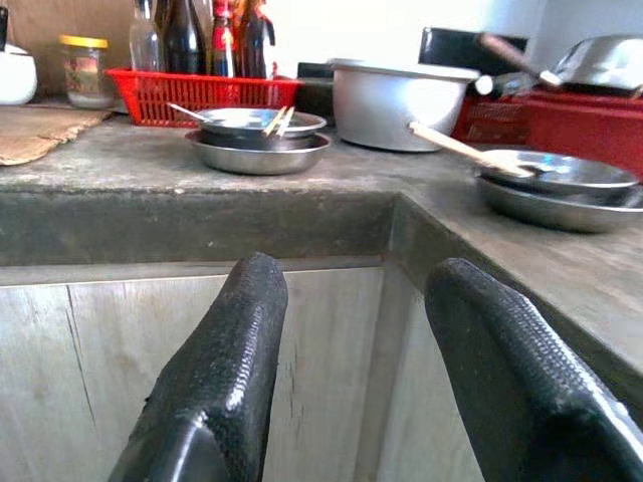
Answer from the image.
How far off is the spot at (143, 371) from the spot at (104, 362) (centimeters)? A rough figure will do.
4 centimeters or so.
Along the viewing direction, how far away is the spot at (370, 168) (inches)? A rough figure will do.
About 21 inches from the camera.
